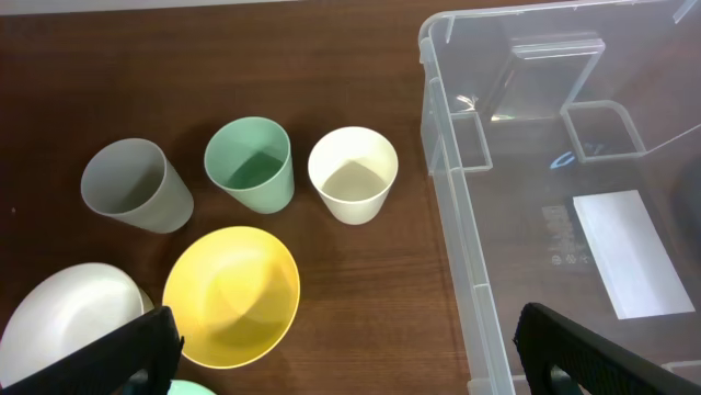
Which would the camera see as farther away: the spot at pixel (679, 350) or the spot at pixel (89, 51)?
(a) the spot at pixel (89, 51)
(b) the spot at pixel (679, 350)
Answer:
a
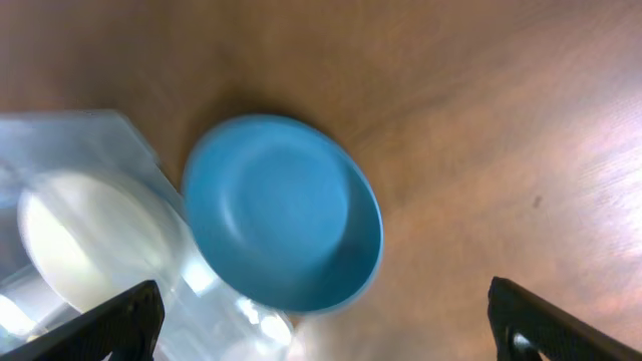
Which would the camera see as farther away: the spot at pixel (169, 277) or the spot at pixel (538, 342)?
(a) the spot at pixel (538, 342)
(b) the spot at pixel (169, 277)
Answer:
b
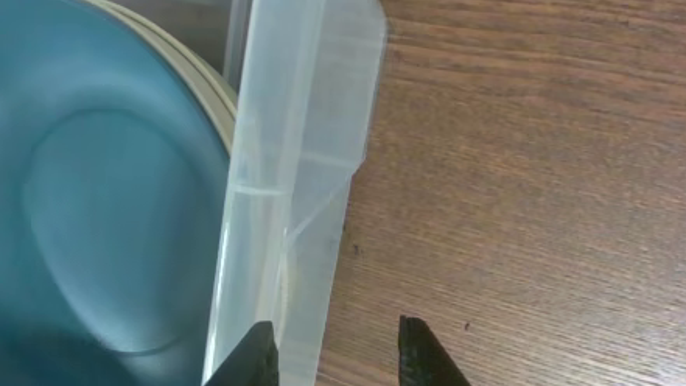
Which would the camera see as farther away: the spot at pixel (341, 265) or the spot at pixel (434, 25)?
(a) the spot at pixel (434, 25)
(b) the spot at pixel (341, 265)
Answer:
b
